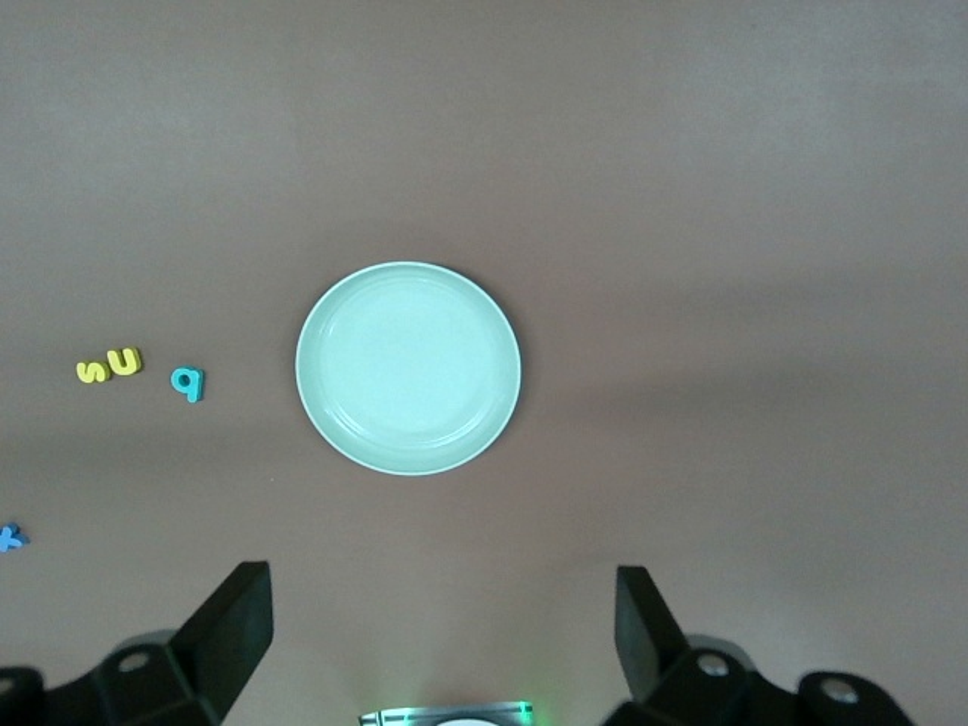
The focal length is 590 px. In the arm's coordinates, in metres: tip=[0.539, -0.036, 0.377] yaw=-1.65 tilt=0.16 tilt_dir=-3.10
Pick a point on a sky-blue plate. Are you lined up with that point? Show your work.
Sky-blue plate: at (409, 356)
Spot straight below the gripper: (462, 319)
Offset right in the picture ~ -0.049 m
Offset up in the picture ~ -0.033 m
Picture right, in the arm's axes = (cos(yaw), sin(yaw)) = (cos(-1.65), sin(-1.65)) = (-0.079, -0.997)
Picture up, in the arm's axes = (-sin(yaw), cos(yaw)) = (0.997, -0.079)
Move = offset right * picture right + offset up * picture up = -0.049 * (-0.079, -0.997) + (-0.033) * (0.997, -0.079) = (-0.029, 0.051) m
New position = tip + move = (0.539, -0.036) + (-0.029, 0.051) = (0.510, 0.015) m
Length of the move = sqrt((-0.029)**2 + 0.051**2) = 0.059 m
Lined up (within 0.02 m)? 0.059 >= 0.02, so no
